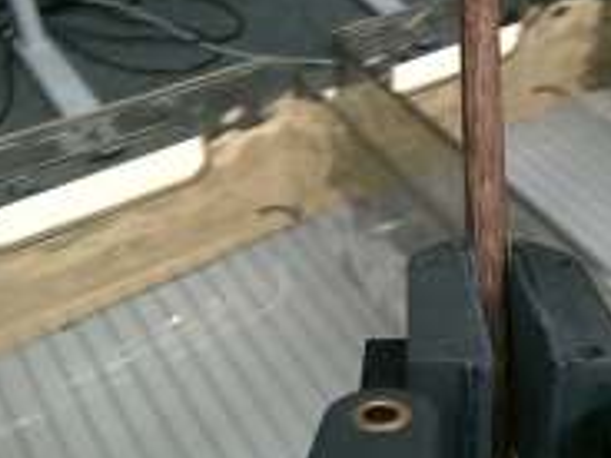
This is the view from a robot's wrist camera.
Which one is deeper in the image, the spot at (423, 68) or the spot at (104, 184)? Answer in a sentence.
The spot at (423, 68) is further away.
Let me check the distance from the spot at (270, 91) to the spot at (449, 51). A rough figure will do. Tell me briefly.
Somewhere around 10 centimetres.
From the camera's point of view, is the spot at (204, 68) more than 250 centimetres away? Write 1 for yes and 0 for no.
0
